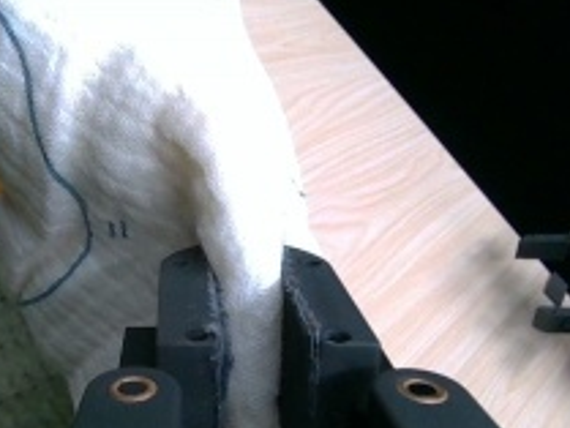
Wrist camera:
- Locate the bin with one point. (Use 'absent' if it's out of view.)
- absent
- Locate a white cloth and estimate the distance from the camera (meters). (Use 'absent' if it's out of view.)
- (156,178), 0.100m
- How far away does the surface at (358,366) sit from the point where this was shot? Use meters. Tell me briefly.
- The surface at (358,366) sits about 0.078m away.
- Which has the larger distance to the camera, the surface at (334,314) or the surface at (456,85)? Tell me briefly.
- The surface at (456,85) is further.
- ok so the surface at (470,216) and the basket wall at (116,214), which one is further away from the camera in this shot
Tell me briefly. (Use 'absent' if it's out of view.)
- absent
